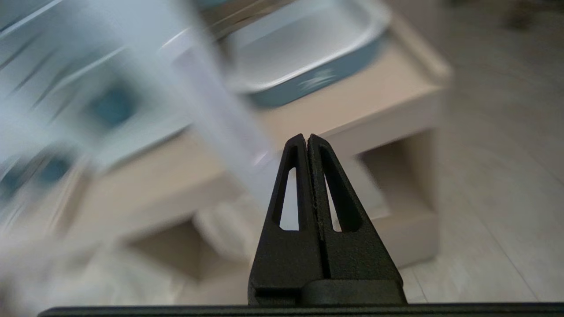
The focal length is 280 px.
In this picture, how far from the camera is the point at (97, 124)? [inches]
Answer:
Somewhere near 28.7 inches.
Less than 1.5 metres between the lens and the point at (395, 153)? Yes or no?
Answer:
yes
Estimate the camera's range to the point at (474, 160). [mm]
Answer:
That's 1300 millimetres.
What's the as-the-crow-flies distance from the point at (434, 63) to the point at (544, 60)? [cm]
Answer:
Around 153.4 centimetres.
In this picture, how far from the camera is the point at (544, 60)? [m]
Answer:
Roughly 1.490 metres from the viewpoint.
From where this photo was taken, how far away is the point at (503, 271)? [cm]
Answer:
The point at (503, 271) sits about 102.7 centimetres away.
